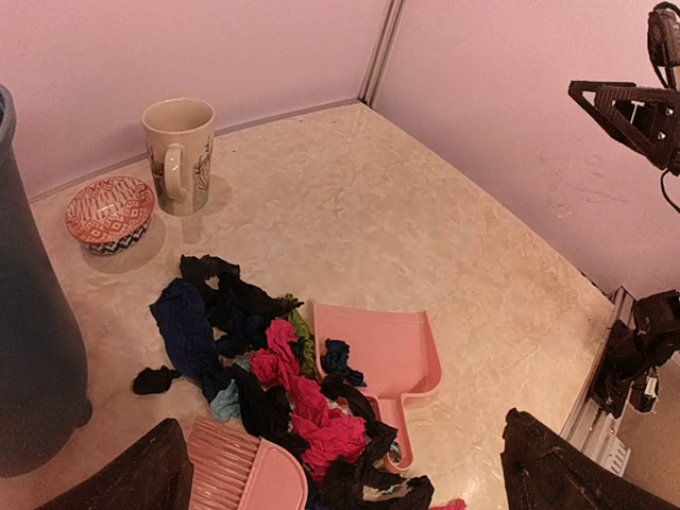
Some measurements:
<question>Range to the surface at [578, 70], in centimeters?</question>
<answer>51.5 cm</answer>
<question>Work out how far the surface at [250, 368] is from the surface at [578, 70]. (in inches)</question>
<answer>27.1 in</answer>
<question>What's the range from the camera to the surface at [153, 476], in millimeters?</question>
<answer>72 mm</answer>
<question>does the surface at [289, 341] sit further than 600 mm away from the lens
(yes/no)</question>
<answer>no</answer>
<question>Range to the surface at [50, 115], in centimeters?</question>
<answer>39.6 cm</answer>
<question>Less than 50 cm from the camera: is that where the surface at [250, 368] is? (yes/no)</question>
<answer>yes</answer>
